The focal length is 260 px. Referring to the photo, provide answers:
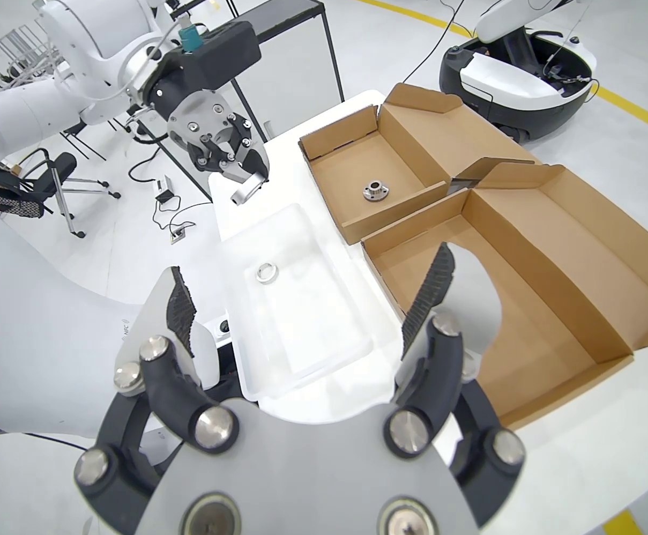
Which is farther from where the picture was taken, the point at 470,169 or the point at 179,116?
the point at 470,169

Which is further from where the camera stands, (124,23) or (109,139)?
(109,139)

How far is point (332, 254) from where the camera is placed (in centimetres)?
53.5

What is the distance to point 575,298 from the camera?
34.0 centimetres

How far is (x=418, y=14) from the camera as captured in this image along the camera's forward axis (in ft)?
7.676

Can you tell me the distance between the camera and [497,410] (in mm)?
350

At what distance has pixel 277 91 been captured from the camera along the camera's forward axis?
920mm

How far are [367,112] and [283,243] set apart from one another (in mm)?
402

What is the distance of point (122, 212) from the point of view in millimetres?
2169

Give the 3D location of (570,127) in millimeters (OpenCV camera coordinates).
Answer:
(1391, -782, 1333)

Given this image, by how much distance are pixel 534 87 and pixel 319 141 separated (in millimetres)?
1243

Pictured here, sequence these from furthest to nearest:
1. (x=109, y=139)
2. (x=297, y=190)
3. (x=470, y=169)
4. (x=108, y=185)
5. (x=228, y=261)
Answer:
(x=109, y=139) > (x=108, y=185) > (x=297, y=190) > (x=228, y=261) > (x=470, y=169)

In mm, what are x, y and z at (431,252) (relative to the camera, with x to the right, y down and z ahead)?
(196, -28, 478)

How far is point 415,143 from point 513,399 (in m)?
0.492

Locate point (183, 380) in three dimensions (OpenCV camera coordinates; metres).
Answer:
(-0.039, 0.032, 0.071)

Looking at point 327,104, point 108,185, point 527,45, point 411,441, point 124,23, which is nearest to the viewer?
point 411,441

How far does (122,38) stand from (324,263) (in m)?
0.431

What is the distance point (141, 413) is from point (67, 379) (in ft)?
1.222

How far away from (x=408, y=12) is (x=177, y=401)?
3.698m

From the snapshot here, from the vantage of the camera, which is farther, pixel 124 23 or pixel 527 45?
pixel 527 45

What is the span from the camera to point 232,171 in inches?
11.69

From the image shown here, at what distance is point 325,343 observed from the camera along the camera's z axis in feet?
1.501

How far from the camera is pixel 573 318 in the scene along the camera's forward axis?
35.3cm
